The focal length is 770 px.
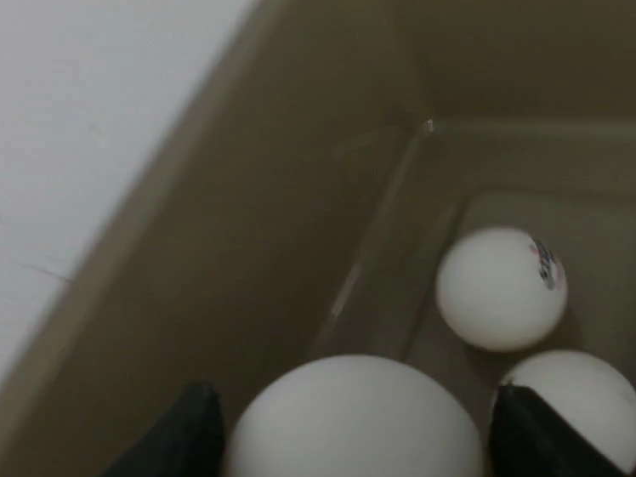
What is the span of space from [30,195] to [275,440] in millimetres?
141

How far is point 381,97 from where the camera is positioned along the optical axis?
0.320m

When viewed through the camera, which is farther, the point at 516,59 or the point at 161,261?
the point at 516,59

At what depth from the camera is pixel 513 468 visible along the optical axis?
10.3 centimetres

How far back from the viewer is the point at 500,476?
10.8cm

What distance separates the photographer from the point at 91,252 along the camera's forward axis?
0.234 m

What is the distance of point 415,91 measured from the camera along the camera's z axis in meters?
0.323

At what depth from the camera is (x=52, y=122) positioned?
21.8 cm

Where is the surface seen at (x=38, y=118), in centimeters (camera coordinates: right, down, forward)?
(-7.7, -3.3, 21.5)

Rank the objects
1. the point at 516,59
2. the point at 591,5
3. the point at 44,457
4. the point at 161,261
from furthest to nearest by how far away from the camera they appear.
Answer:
the point at 516,59, the point at 591,5, the point at 161,261, the point at 44,457

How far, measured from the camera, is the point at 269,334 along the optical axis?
0.900ft

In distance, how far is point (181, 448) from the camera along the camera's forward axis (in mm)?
95

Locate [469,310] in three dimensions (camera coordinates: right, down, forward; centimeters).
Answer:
(4.8, 2.3, 24.2)

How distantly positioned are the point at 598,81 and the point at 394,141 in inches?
3.45

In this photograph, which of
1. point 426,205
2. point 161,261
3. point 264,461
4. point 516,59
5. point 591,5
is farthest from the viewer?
point 426,205

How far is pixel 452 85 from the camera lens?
12.37 inches

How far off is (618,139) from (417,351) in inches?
4.45

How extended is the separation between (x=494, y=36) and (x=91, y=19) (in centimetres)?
14.6

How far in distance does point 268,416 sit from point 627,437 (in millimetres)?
138

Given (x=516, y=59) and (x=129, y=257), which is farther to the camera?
(x=516, y=59)

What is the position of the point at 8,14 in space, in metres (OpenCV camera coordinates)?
(-0.080, -0.058, 0.203)

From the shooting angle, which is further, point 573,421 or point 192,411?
point 573,421

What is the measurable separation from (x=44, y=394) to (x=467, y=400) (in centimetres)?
13.6
